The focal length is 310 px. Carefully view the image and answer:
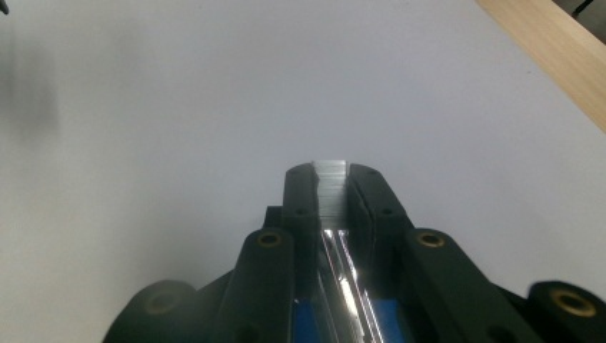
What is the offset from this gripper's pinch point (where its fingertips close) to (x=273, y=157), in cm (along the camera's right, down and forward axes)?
(-2.7, -1.5, 8.1)

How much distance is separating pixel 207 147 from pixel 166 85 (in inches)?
2.59

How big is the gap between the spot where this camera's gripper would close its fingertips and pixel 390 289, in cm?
4.6

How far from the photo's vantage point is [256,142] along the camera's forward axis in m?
0.199

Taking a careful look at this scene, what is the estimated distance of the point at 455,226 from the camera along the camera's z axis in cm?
17.2

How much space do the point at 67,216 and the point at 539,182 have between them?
0.277 m

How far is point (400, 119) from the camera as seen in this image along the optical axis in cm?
20.7

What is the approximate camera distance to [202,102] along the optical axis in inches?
8.46

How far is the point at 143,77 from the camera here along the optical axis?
8.92 inches

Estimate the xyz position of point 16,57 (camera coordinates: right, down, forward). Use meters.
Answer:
(-0.219, -0.087, 0.237)

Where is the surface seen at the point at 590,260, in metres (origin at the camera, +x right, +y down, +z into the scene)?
(0.152, 0.047, 0.163)

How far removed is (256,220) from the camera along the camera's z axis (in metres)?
0.174

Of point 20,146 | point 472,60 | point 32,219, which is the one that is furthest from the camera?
point 472,60

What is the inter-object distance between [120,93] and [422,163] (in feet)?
0.692

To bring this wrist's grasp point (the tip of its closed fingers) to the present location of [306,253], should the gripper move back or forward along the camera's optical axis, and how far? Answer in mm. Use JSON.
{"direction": "back", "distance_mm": 40}

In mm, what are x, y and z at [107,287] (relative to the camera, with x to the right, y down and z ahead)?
(-100, 60, 158)

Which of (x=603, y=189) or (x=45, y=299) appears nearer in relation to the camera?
(x=45, y=299)

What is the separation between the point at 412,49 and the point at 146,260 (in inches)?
9.12

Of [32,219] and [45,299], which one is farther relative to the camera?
[32,219]

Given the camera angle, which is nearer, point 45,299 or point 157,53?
point 45,299

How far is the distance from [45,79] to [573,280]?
357 mm

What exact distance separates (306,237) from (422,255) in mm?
25

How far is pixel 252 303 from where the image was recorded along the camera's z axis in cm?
5.1

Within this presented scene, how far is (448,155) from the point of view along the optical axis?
19.4cm

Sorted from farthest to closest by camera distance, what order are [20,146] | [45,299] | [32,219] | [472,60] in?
[472,60], [20,146], [32,219], [45,299]

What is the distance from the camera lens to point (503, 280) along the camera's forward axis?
0.159 metres

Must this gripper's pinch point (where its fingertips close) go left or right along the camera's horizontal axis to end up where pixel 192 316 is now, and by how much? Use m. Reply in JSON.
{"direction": "left", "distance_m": 0.028}
